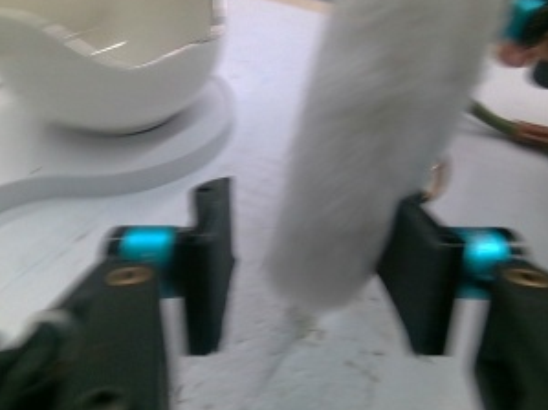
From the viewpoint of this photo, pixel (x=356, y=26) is 3.4 in away.
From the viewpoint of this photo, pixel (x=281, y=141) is 11.1 in away.
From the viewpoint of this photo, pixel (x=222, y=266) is 3.6 in away.
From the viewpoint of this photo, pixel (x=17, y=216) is 8.2 in away.
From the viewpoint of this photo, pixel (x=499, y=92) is 14.9 in away.
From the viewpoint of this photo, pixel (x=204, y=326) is 3.4 in away.
